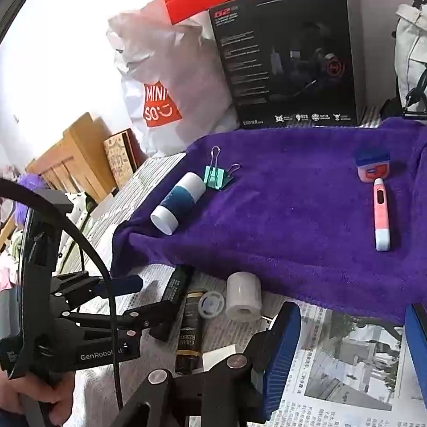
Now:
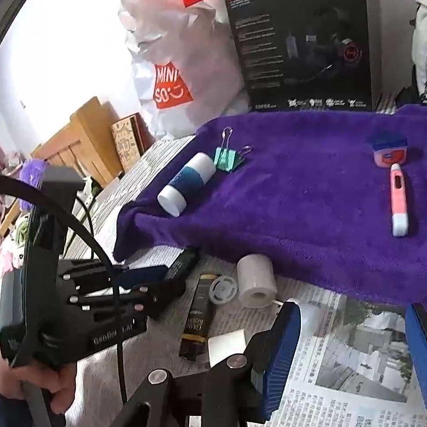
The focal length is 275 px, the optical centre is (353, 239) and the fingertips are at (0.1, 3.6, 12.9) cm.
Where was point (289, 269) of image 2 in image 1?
[276, 286]
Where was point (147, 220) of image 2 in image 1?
[141, 239]
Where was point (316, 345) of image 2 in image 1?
[304, 358]
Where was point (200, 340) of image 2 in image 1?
[194, 354]
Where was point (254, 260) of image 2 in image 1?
[241, 277]
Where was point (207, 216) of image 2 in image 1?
[198, 235]
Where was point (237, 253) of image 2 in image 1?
[227, 271]
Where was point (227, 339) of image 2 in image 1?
[219, 353]
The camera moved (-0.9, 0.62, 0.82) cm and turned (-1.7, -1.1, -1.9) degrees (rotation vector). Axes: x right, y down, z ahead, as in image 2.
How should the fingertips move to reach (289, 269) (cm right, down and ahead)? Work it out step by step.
Same point in image 1: (276, 286)
Lens distortion: small
Without the rotation = (276, 286) rotated by (1.7, 1.1, 1.9) degrees = (281, 275)
Parallax in x = 281 − 289 = -8 px, too small to triangulate
Estimated depth ≈ 20.3 cm
Right of the camera = (x − centre x) × depth ÷ focal length = (289 − 353) × 20.3 ÷ 275 = -4.7 cm
Down from the camera = (y − centre y) × depth ÷ focal length = (269 − 239) × 20.3 ÷ 275 = 2.2 cm
Offset = (right, down, depth) − fingertips = (-4.7, 2.2, 20.3) − (0.1, 3.6, 12.9) = (-4.8, -1.4, 7.4) cm
If I closed now, would that point be between the fingertips? no
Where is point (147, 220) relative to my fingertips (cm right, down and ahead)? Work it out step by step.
Same point in image 1: (141, 239)
Lens distortion: too large to triangulate
Estimated depth ≈ 22.5 cm
Right of the camera ≈ -21.3 cm
Down from the camera ≈ -2.0 cm
Offset = (right, down, depth) − fingertips = (-21.3, -2.0, 22.5) − (0.1, 3.6, 12.9) = (-21.4, -5.6, 9.6) cm
If I closed now, would that point be between the fingertips? no
